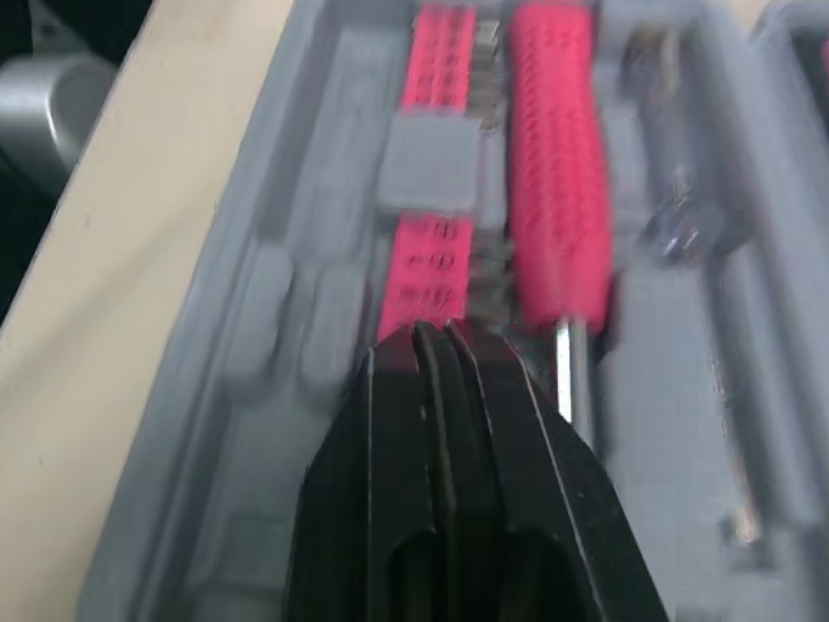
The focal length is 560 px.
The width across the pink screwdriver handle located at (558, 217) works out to 2 cm.
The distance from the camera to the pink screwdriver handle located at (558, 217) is 12 cm.
